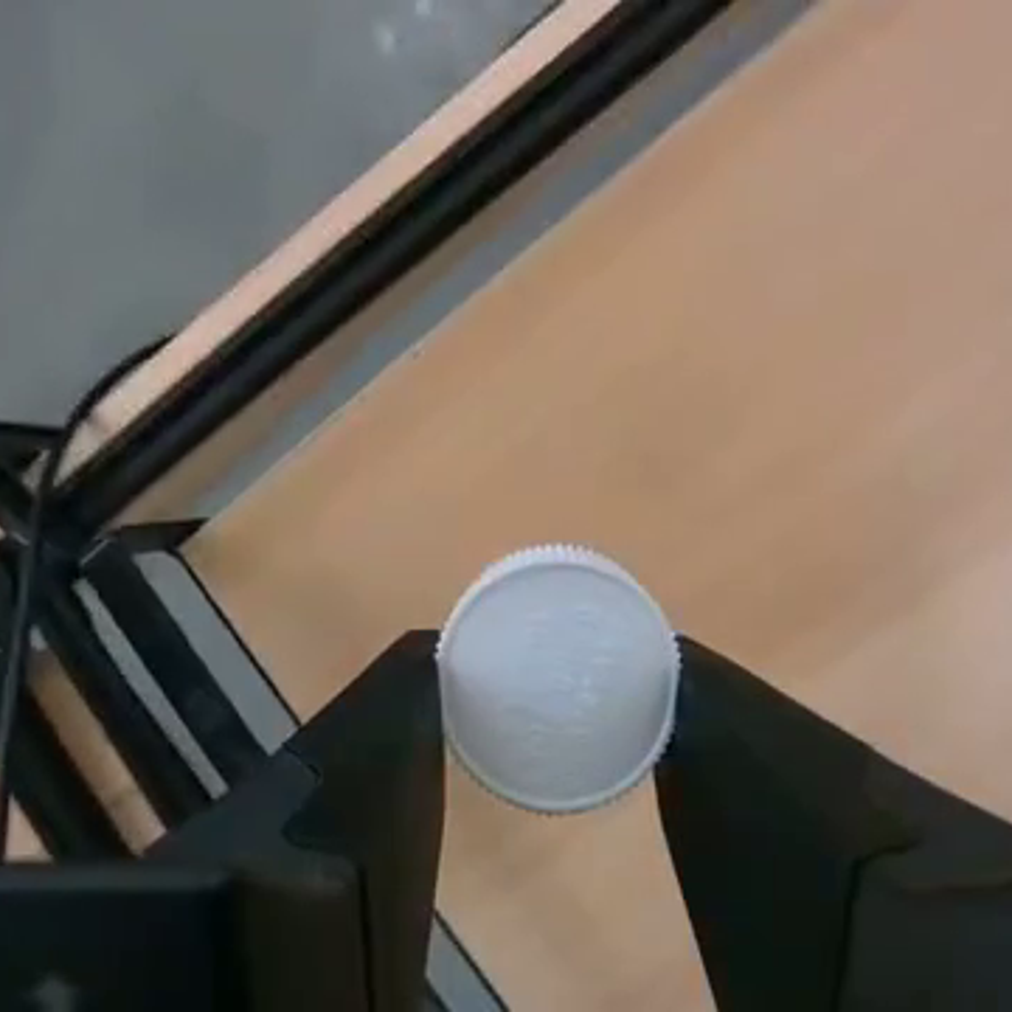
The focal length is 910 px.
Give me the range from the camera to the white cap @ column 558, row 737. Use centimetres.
9.1 cm.
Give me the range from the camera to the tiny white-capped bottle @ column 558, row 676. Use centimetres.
9.1 cm.
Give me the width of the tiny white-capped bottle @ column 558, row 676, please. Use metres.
0.025 m.
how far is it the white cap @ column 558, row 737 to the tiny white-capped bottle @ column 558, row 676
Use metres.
0.006 m.
